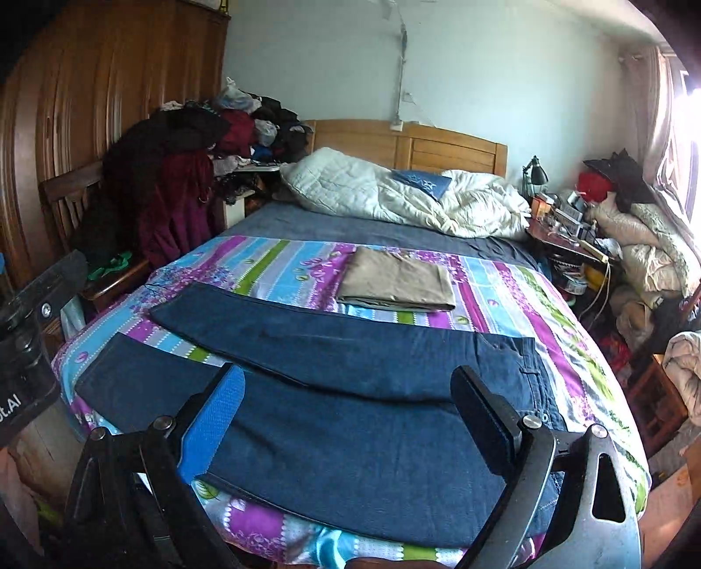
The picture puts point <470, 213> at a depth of 4.1 feet.
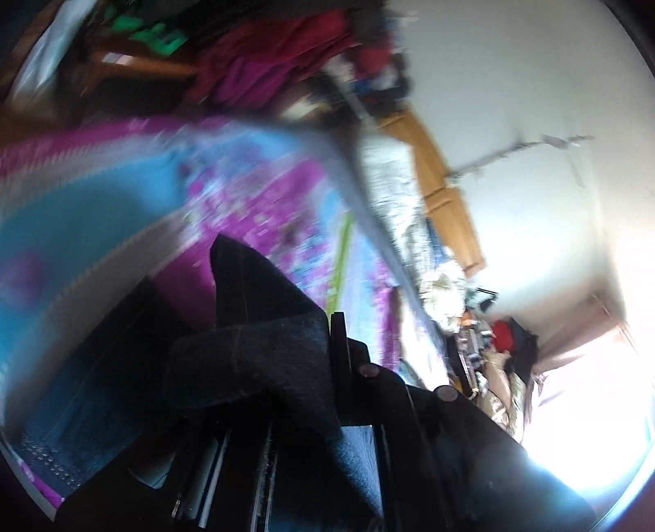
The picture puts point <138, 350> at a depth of 0.4 feet.
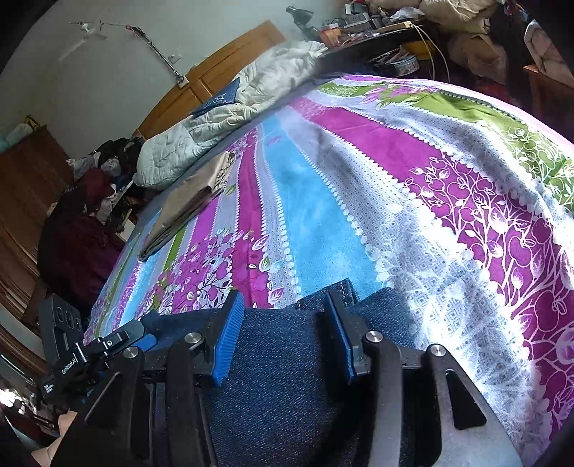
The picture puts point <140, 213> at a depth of 4.3 feet.
